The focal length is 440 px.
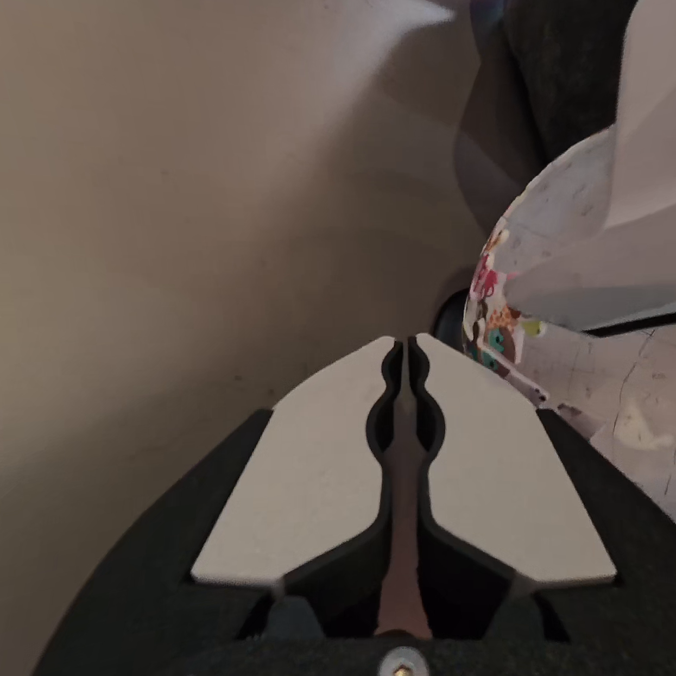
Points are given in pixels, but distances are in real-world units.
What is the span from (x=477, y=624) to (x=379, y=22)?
0.272m

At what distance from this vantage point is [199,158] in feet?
0.515

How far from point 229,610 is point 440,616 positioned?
0.362ft

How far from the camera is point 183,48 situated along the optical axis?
168 mm

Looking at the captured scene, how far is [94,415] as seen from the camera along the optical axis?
11.9 cm

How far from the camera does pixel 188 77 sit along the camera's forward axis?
16.6 centimetres

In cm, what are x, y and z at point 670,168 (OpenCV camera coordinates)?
(5.7, -2.9, 6.8)

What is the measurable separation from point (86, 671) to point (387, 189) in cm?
18.2

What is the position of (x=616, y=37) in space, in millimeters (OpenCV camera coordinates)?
(130, -136, 192)

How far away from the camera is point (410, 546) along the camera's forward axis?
0.144m

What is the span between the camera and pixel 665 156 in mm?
69

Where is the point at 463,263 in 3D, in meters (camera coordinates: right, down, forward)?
(0.064, -0.035, 0.204)

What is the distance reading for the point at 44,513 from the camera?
108 millimetres

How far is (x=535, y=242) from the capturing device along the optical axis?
5.00 inches

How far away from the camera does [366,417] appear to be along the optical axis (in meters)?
0.092
